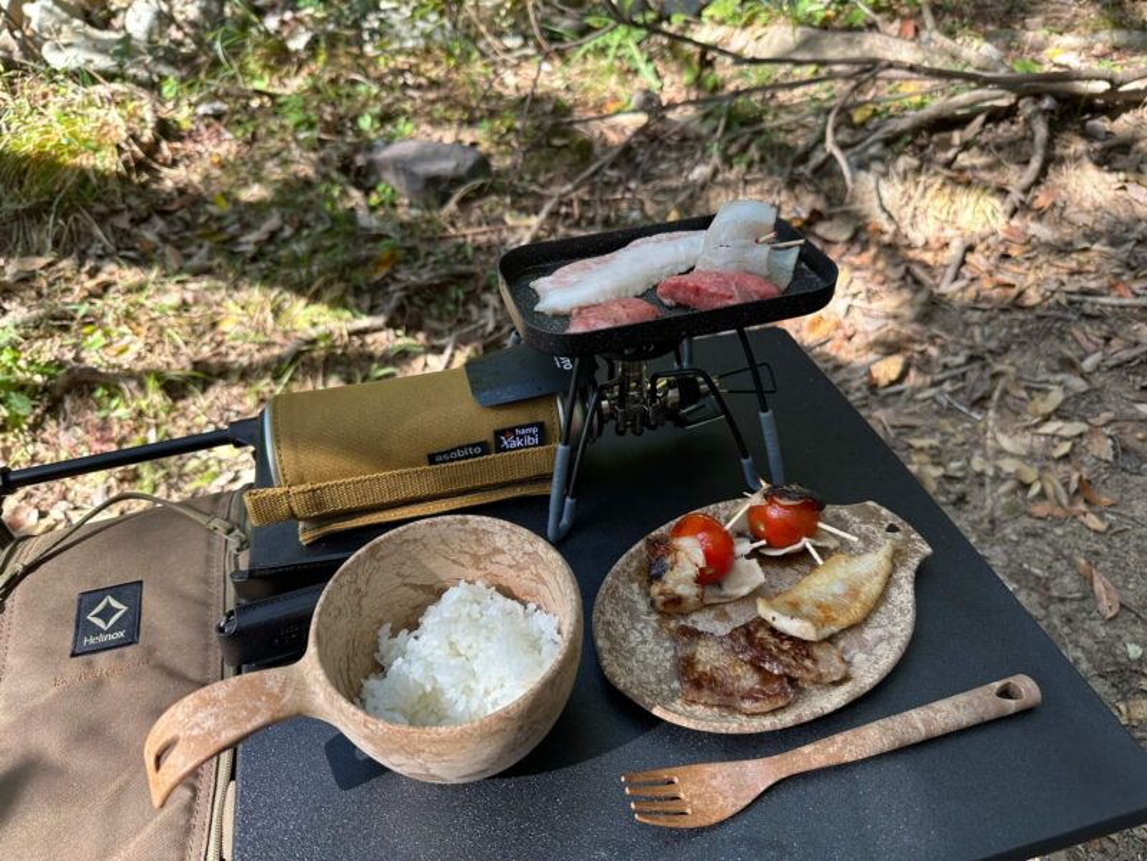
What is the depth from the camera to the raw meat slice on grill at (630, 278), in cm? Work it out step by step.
Edge pixels: (534, 306), (704, 245)
Actual size parallel to the image plane ~ 8.8 cm
Apparent size = sqrt((704 - 534)**2 + (306 - 245)**2) = 181 px
Focal length ~ 840 px
Distance = focal length * actual size / apparent size = 840 * 8.8 / 181 = 40.8 cm
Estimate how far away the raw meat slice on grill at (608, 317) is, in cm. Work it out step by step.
Edge pixels: (567, 327), (660, 311)
Actual size parallel to the image plane ~ 4.2 cm
Apparent size = sqrt((660 - 567)**2 + (327 - 311)**2) = 94 px
Distance = focal length * actual size / apparent size = 840 * 4.2 / 94 = 37.5 cm
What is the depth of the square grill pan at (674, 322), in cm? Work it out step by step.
Edge pixels: (507, 311), (832, 260)
Actual size parallel to the image plane ~ 14.7 cm
Apparent size = sqrt((832 - 507)**2 + (311 - 260)**2) = 329 px
Distance = focal length * actual size / apparent size = 840 * 14.7 / 329 = 37.5 cm
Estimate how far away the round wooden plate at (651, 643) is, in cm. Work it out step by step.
Edge pixels: (590, 616), (931, 552)
Actual size parallel to the image plane ~ 14.8 cm
Apparent size = sqrt((931 - 590)**2 + (616 - 552)**2) = 347 px
Distance = focal length * actual size / apparent size = 840 * 14.8 / 347 = 35.8 cm
